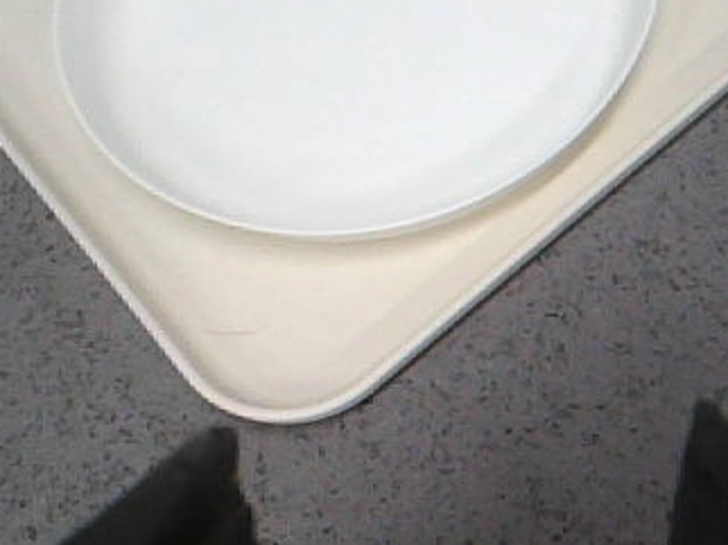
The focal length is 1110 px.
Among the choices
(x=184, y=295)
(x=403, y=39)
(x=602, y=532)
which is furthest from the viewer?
(x=403, y=39)

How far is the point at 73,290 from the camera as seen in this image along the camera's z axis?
1.075 feet

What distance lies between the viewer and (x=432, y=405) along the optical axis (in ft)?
0.953

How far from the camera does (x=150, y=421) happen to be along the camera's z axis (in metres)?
0.305

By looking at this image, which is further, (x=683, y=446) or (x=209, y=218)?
(x=209, y=218)

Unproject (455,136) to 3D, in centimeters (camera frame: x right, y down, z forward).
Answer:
(2.7, -4.0, 32.1)

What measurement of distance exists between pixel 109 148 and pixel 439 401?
0.119 m

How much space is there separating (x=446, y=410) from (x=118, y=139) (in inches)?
4.97

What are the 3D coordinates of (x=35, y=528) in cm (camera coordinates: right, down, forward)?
(-8.4, 6.6, 29.8)

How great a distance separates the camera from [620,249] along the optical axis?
299 millimetres

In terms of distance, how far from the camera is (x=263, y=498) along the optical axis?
0.289m

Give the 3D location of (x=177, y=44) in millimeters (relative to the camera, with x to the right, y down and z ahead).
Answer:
(-58, -72, 356)

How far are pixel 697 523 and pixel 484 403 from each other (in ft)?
0.588

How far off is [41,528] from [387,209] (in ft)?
0.404

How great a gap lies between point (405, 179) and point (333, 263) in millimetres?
32

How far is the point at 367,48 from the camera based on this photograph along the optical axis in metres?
0.340

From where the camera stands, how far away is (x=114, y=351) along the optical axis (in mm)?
316

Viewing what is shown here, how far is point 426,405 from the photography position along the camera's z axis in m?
0.291

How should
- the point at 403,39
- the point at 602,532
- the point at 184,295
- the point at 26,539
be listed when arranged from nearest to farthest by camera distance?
the point at 602,532
the point at 26,539
the point at 184,295
the point at 403,39

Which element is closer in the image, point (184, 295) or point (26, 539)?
point (26, 539)

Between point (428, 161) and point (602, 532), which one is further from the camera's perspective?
point (428, 161)

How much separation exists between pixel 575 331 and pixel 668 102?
76 mm

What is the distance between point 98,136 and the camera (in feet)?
1.064
